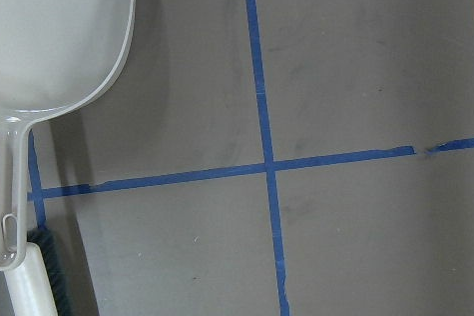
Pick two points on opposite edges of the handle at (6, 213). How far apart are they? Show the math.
Actual size ~ 12.7 cm
Opposite edges: (6, 270), (8, 125)
Size in pixels = sqrt((8 - 6)**2 + (270 - 125)**2) = 145 px
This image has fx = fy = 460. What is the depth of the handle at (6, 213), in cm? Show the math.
Depth = focal length * actual size / size in pixels = 460 * 12.7 / 145 = 40.3 cm
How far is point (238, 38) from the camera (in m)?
0.47
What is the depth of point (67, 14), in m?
0.47
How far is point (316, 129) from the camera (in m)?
0.48
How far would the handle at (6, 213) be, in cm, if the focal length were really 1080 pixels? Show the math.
Depth = focal length * actual size / size in pixels = 1080 * 12.7 / 145 = 94.6 cm
